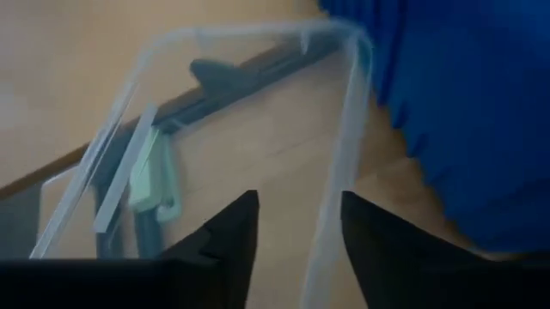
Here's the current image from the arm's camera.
gripper has to go right for the pale green block located at (x=155, y=175)? -> no
How far forward along the gripper's pointing direction does the pale green block located at (x=155, y=175) sit relative to the gripper's fingertips? -> It's 0.21 metres.
